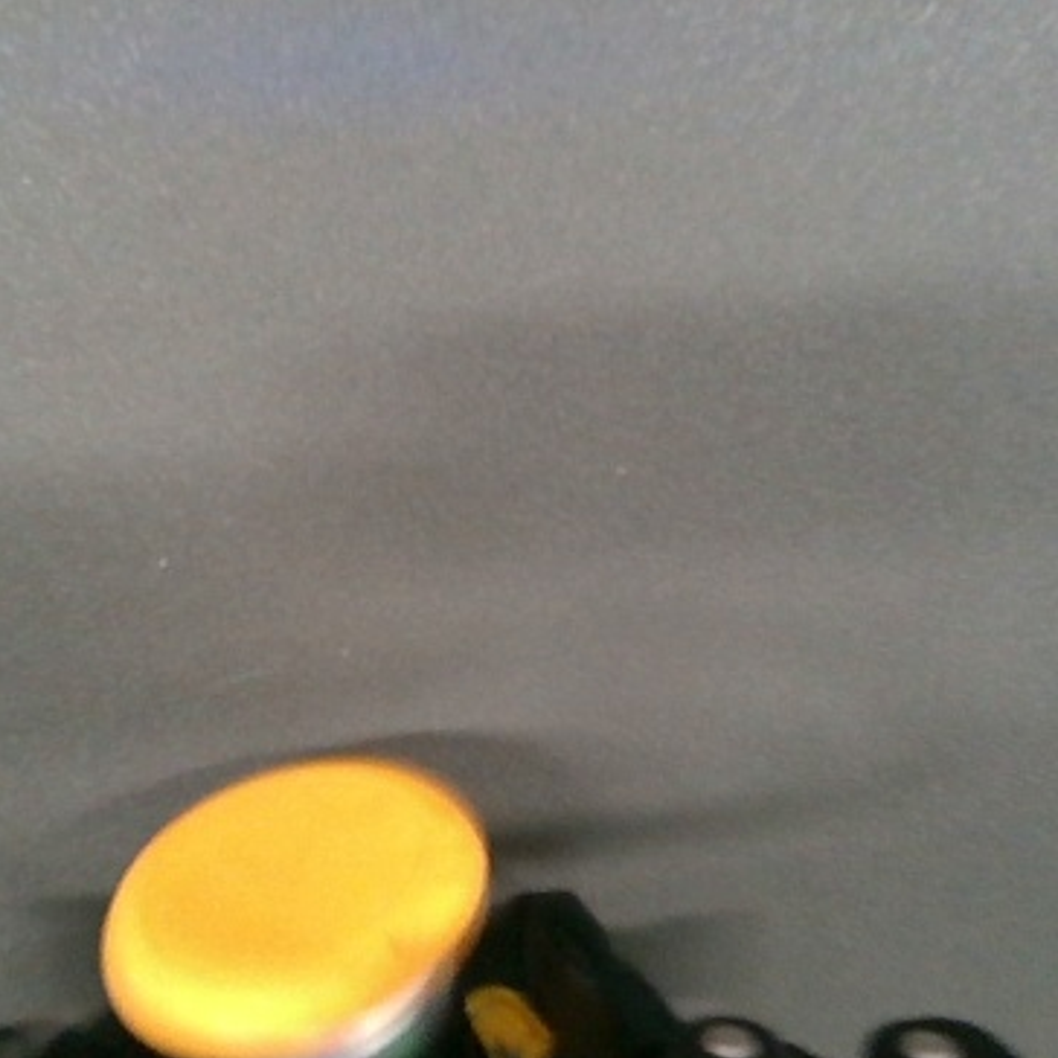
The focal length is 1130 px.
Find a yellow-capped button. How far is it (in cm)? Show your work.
Position in the image: (306, 902)
Edge pixels: (123, 1022), (464, 805)
Size in pixels = √((464 − 123)² + (1022 − 805)²) = 404 px
Real size ≈ 4.2 cm
Depth = focal length × real size / size in pixels = 1130 × 4.2 / 404 = 11.7 cm
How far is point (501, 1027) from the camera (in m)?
0.14
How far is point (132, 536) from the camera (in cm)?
13.7
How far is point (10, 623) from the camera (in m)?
0.14
